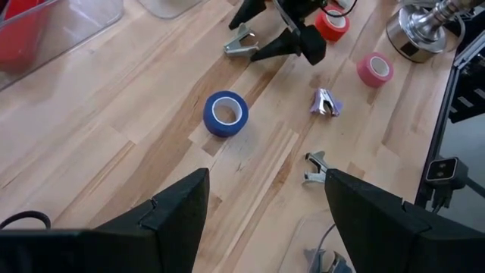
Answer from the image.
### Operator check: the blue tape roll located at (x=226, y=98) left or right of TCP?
Left.

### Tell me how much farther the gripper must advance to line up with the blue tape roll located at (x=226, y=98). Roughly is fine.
25 centimeters.

